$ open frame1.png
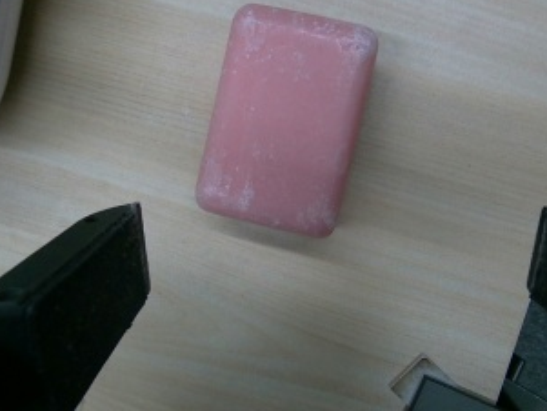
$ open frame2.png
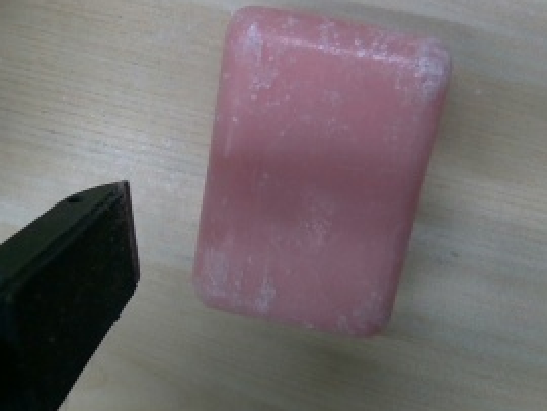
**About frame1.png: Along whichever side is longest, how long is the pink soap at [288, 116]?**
about 0.074 m

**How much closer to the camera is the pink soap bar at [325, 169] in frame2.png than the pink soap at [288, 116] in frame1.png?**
0.035 m

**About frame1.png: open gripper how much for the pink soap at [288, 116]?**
about 0.050 m

